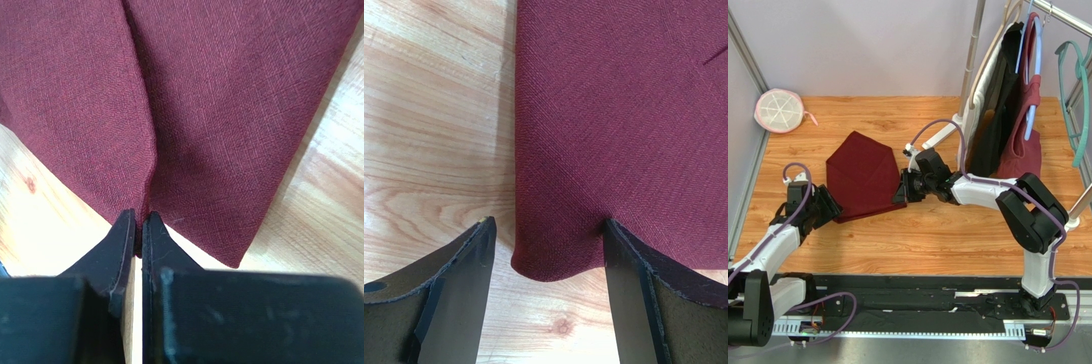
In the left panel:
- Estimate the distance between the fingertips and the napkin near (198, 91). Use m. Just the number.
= 0.069
